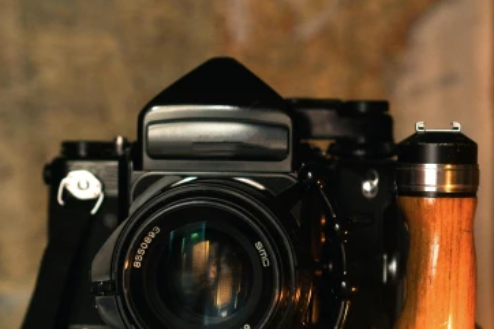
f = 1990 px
What is the distance between the camera and the vintage film camera? 99.2 cm
I need to know: is the point at (x=122, y=26) nearer the camera than the point at (x=228, y=195) is? nope
quick q: the point at (x=320, y=138) under 64 cm from the cam? nope
How far back from the lens is the lens barrel? 102.0 cm
How far is the vintage film camera at (x=274, y=234) away from the lens barrel at (x=209, y=277)? 4.8 cm
